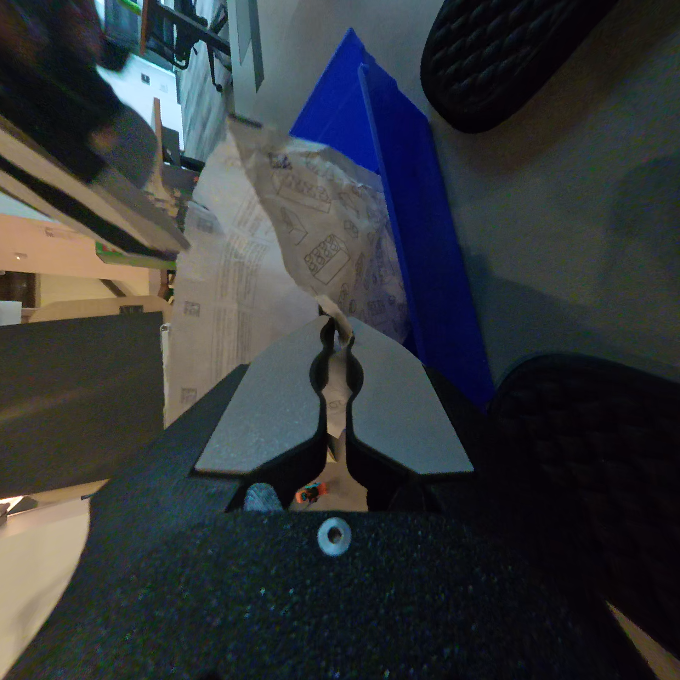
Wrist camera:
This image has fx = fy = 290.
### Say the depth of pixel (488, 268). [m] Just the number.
0.230

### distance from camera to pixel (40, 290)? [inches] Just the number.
186.1

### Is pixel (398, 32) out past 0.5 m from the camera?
No.

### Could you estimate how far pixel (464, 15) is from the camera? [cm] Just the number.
22.0

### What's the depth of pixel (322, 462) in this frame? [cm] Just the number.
7.7

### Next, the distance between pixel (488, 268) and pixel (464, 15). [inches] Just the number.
7.7

